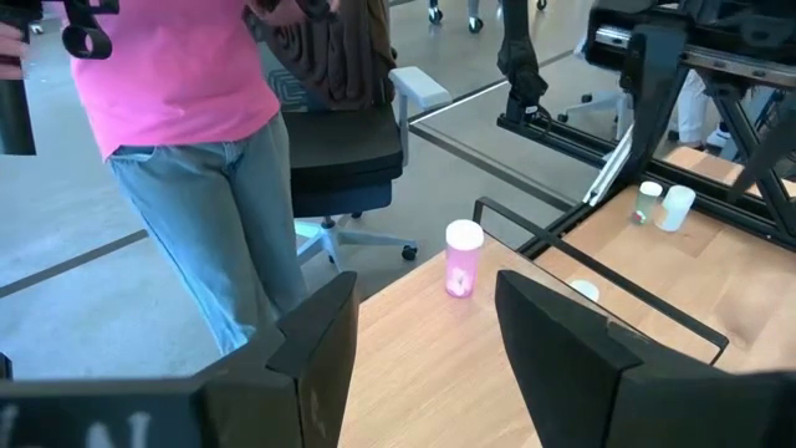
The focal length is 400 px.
I need to move sideways to line up with the pink bottle, and the move is 38 mm to the right.
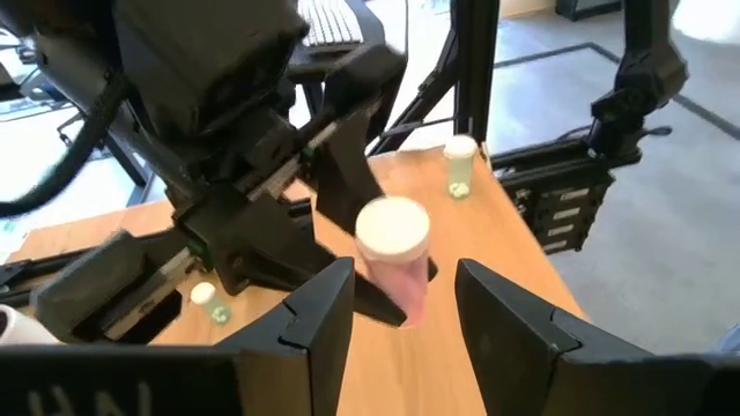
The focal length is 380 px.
I need to move sideways to line up with the white ribbed cap at [391, 225], and the move is 4 mm to the left.
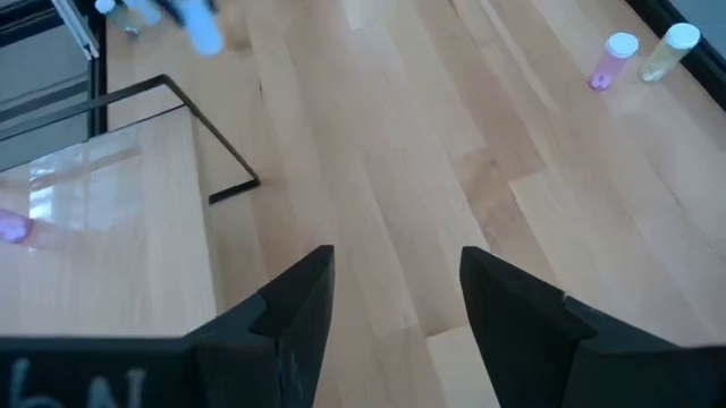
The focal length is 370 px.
I need to move sideways to line up with the small white bottle at [682, 37], and the move is 310 mm to the right.
